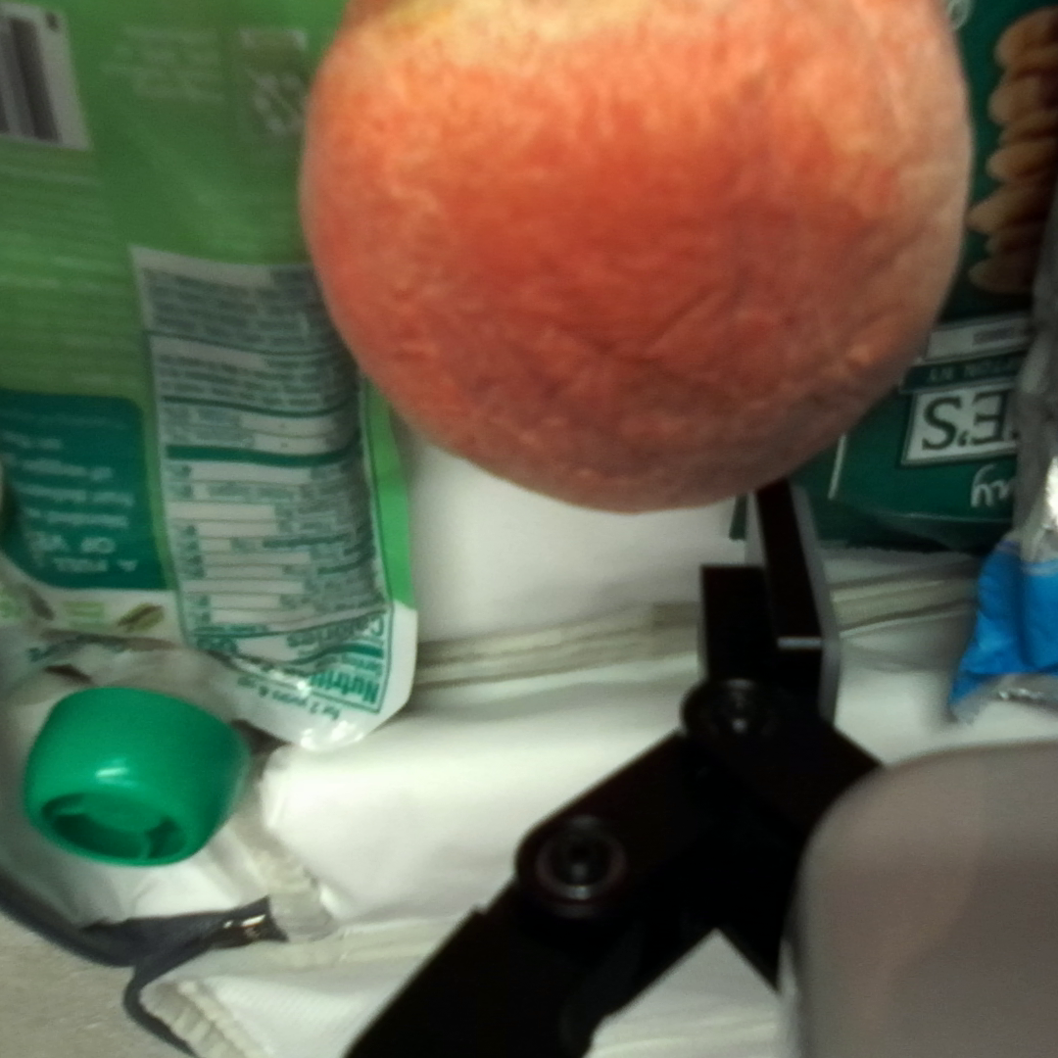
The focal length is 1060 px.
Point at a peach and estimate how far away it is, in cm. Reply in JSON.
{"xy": [640, 234], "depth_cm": 9.1}
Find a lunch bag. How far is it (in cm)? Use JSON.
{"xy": [520, 603], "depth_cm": 20.3}
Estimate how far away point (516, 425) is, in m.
0.10
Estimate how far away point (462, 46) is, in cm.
8.8
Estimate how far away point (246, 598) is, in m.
0.17
